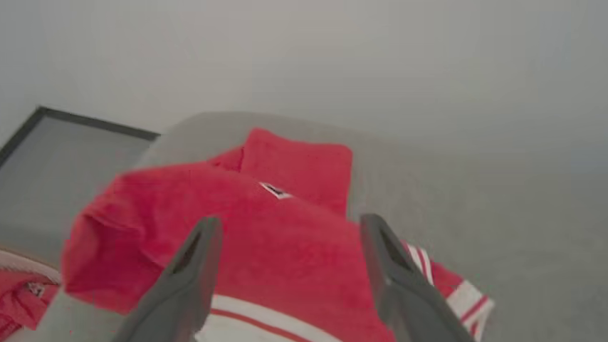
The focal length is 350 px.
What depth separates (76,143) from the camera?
0.730 m

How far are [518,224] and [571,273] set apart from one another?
52 millimetres

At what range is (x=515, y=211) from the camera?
0.316 metres

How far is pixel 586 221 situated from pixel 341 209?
0.743ft

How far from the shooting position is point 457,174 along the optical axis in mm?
338

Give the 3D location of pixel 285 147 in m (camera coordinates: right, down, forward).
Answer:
(-0.019, -0.023, 0.336)

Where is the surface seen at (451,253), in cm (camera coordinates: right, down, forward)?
(11.6, 6.5, 28.0)

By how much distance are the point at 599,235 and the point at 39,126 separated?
3.162ft

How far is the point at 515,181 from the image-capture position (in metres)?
0.341

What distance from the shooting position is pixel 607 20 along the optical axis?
14.97 inches

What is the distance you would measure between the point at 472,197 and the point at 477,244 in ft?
0.164

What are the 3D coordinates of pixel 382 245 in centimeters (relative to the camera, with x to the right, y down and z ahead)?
(2.0, 1.9, 9.1)

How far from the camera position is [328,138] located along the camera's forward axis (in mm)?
353

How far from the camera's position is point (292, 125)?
0.361 m

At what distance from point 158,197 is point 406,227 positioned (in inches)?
7.55

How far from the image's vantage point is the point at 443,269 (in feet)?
0.822

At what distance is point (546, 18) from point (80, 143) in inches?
32.74

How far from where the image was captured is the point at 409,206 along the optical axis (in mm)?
305
